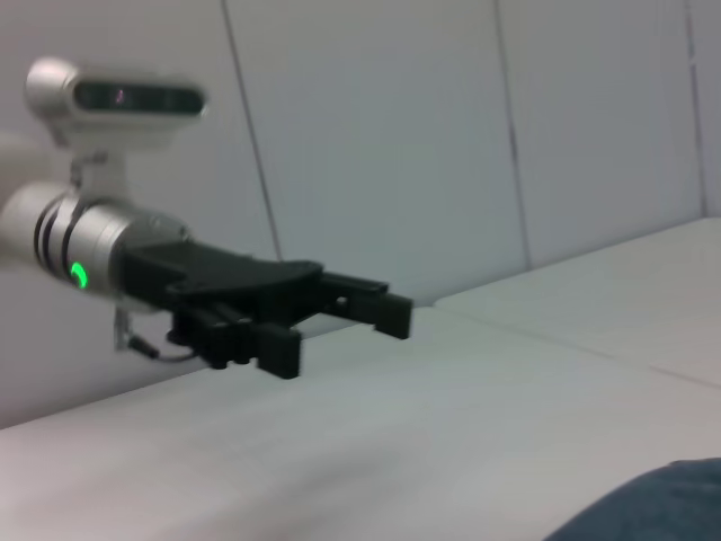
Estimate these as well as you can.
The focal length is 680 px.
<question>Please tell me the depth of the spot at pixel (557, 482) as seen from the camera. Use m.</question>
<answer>around 0.458 meters</answer>
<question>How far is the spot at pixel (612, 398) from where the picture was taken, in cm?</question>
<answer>around 57.2 centimeters</answer>
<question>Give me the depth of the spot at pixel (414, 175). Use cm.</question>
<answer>around 92.8 centimeters</answer>
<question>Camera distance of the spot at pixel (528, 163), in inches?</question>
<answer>around 39.9 inches</answer>
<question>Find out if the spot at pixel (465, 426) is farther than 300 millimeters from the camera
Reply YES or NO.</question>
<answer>YES</answer>
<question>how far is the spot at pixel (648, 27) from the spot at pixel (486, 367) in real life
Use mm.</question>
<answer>around 690 millimeters</answer>
